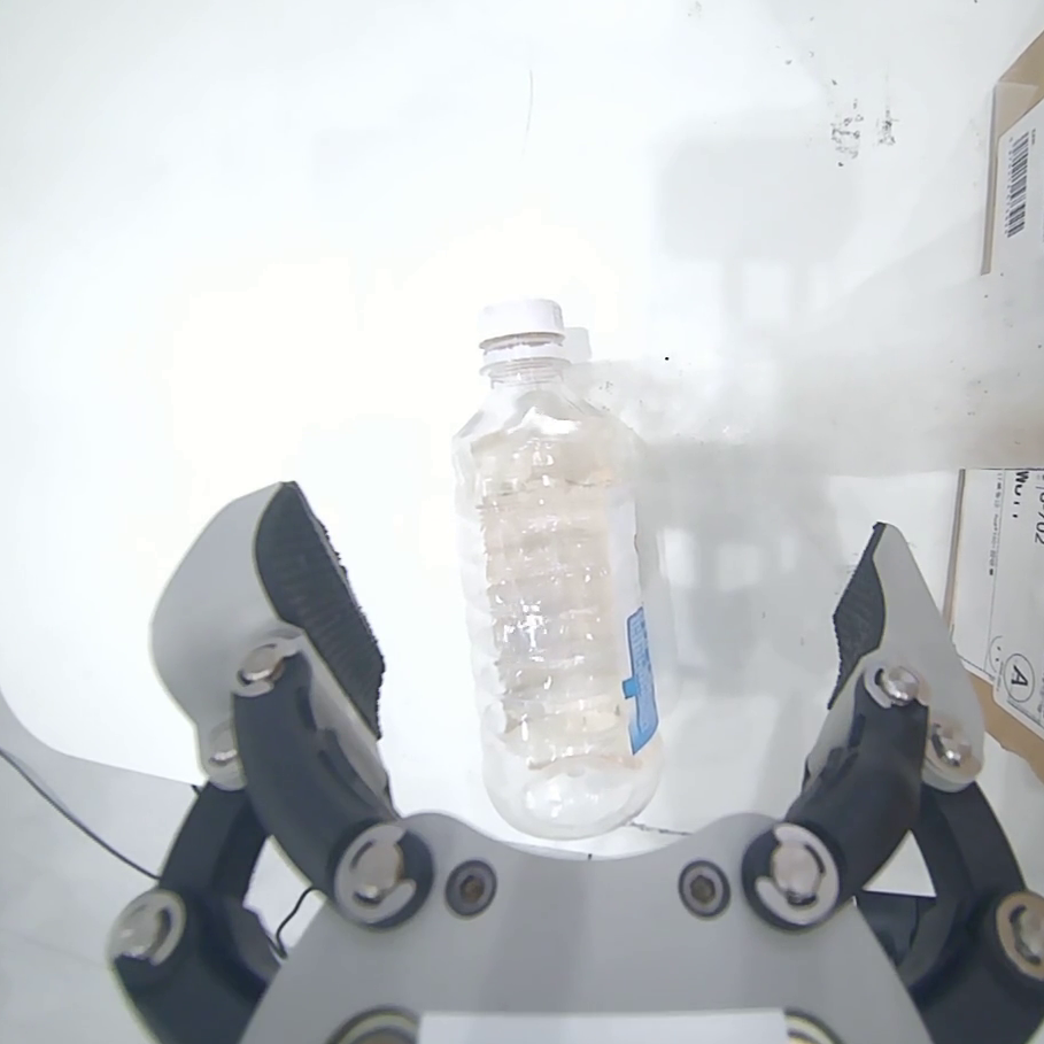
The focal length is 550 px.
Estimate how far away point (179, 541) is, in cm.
25.3
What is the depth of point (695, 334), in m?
0.216
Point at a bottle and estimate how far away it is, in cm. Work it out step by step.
Pixel: (546, 469)
Endpoints: (529, 300), (576, 837)
Size in pixels = sqrt((576 - 529)^2 + (837 - 300)^2) = 539 px
Real size: about 18.0 cm
Distance = focal length * real size / size in pixels = 550 * 18.0 / 539 = 18.4 cm
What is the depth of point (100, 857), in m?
1.048
